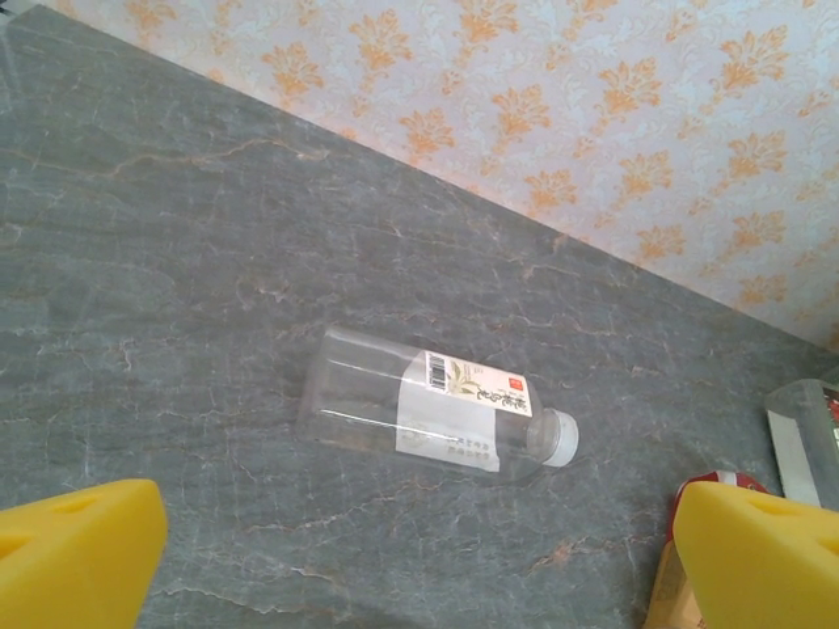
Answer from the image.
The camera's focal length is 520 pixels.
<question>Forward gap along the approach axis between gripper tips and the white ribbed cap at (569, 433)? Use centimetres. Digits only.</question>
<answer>22.4</answer>
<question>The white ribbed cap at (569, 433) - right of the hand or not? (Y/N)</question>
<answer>Y.</answer>
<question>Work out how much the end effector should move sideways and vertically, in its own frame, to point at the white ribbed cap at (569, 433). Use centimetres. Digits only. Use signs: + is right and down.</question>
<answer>[10.6, 16.1]</answer>
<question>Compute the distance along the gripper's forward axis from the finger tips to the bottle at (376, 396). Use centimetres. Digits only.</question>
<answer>19.5</answer>
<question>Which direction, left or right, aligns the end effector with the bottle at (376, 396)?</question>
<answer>left</answer>
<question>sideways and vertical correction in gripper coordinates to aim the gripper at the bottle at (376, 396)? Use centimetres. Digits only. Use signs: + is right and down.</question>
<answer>[-2.6, 11.1]</answer>
